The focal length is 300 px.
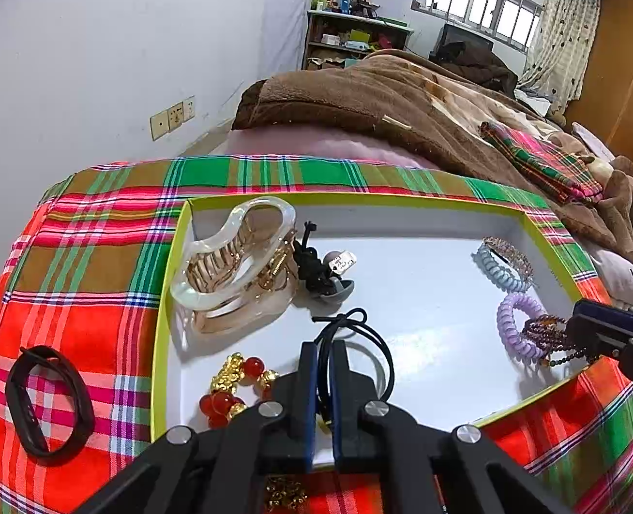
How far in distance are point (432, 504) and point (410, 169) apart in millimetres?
306

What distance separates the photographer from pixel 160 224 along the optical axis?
0.645 ft

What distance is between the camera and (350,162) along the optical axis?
0.939 ft

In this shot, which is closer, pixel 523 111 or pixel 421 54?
pixel 523 111

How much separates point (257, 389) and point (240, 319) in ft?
0.114

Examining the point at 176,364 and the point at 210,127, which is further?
the point at 210,127

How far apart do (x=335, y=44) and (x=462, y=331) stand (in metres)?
2.243

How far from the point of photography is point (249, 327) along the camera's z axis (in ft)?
0.495

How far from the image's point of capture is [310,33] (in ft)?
5.645

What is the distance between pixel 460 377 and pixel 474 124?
726mm

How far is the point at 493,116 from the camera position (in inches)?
31.42

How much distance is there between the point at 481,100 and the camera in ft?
2.654

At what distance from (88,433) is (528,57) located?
2.890 metres

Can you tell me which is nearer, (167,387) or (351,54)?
(167,387)

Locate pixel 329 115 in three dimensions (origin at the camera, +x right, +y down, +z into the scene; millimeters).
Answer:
(16, -181, 349)

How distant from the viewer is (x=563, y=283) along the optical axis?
17.9cm

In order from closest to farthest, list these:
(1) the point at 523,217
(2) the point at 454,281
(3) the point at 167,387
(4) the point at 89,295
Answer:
(3) the point at 167,387 → (4) the point at 89,295 → (2) the point at 454,281 → (1) the point at 523,217

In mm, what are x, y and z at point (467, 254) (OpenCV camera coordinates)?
(120, -3, 215)

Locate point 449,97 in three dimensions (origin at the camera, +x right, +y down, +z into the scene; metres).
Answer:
(0.350, -0.430, 0.656)

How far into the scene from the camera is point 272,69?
150.3 cm

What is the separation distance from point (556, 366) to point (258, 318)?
20.7 centimetres

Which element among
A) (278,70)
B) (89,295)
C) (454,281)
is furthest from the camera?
(278,70)

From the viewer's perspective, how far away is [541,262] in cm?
20.2
